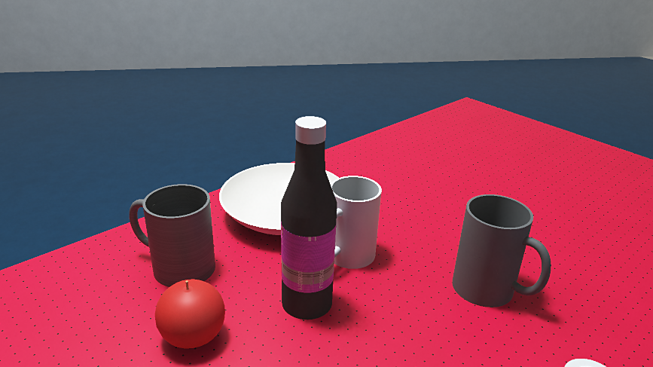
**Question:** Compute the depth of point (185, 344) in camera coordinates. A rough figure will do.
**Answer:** 0.55 metres

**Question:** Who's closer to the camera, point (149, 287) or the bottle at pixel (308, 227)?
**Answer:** The bottle at pixel (308, 227)

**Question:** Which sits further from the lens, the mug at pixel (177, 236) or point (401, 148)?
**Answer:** Point (401, 148)

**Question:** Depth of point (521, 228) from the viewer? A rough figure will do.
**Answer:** 0.60 metres

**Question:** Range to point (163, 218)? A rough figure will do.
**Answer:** 0.61 metres

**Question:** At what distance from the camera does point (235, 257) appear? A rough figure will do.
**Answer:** 0.72 metres

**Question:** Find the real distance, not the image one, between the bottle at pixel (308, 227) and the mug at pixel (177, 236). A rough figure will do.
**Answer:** 0.17 metres

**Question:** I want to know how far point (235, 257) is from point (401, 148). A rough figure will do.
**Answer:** 0.44 metres

